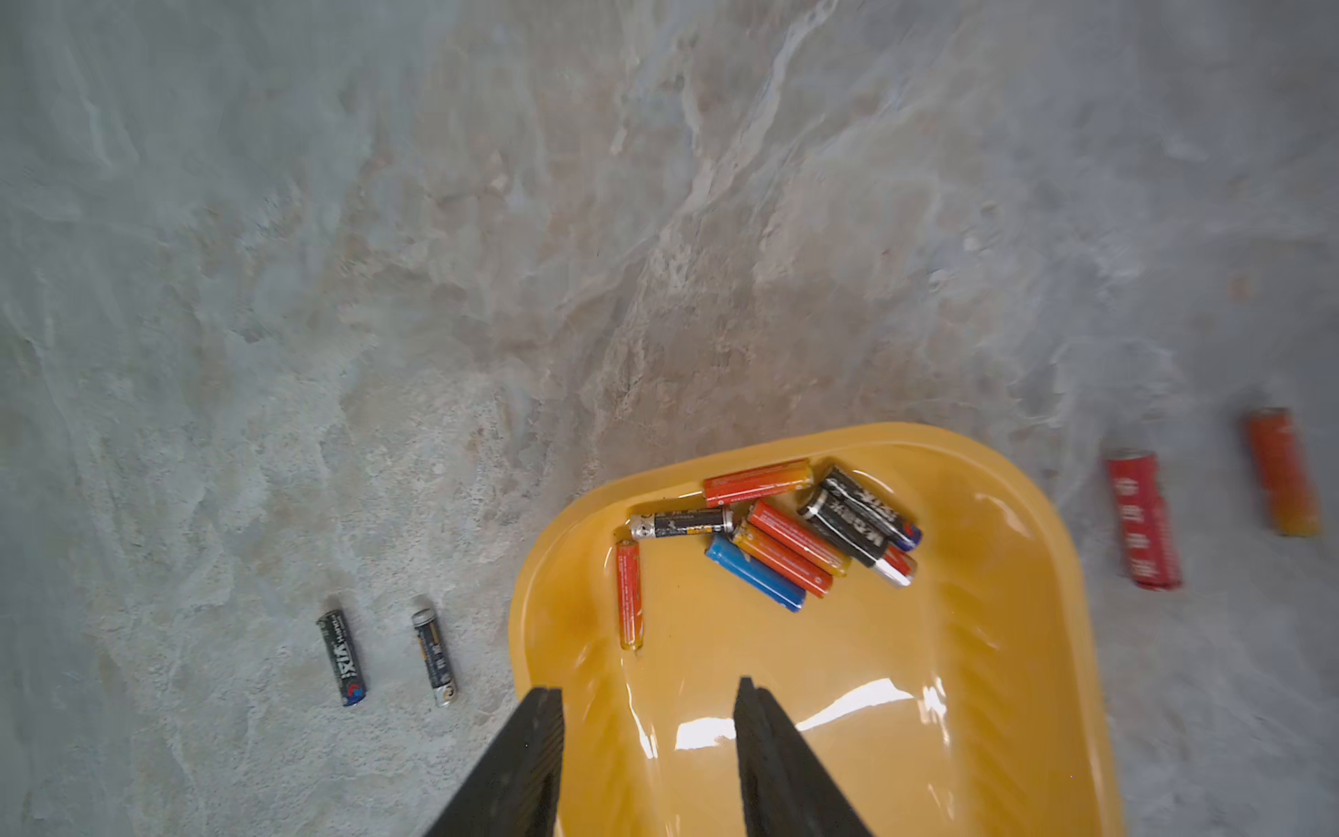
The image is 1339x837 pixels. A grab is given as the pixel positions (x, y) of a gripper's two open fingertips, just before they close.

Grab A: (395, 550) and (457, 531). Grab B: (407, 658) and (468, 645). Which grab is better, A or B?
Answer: B

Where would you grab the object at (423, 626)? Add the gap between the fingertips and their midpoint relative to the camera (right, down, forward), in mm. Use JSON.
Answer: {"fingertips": [[415, 663], [464, 654]], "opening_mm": 26, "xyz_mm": [-100, 98, 218]}

